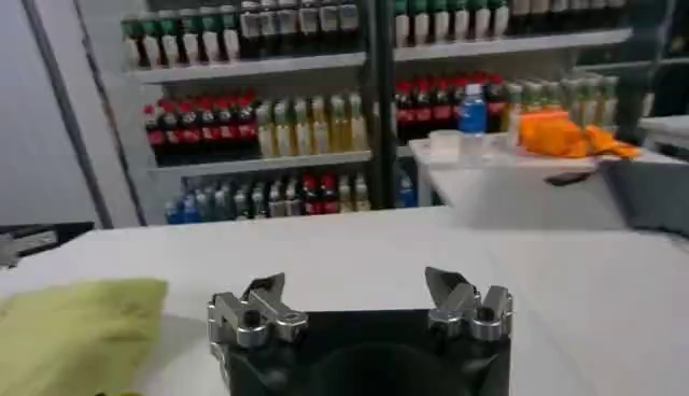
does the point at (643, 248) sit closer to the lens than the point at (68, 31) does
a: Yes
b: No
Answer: a
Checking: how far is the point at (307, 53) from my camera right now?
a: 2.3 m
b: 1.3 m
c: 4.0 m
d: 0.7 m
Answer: b
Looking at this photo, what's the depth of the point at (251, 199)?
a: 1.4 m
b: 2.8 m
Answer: a
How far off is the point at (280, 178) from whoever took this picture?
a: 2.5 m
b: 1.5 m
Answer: b
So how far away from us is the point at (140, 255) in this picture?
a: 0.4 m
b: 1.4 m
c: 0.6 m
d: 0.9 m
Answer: c
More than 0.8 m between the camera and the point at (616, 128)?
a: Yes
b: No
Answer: a
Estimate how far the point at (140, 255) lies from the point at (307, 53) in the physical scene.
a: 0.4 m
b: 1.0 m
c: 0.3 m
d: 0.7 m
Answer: b
